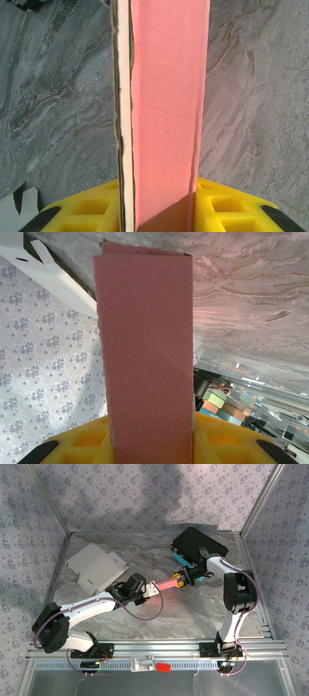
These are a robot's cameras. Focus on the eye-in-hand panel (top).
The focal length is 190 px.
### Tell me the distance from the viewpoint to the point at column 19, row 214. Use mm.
253mm.

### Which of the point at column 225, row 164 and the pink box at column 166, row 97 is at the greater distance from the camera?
The point at column 225, row 164.

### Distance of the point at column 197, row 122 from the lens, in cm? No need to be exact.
6cm.

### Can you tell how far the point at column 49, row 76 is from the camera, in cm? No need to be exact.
30cm.

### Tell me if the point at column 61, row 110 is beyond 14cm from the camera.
Yes.

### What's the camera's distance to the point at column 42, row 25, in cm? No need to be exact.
32cm.

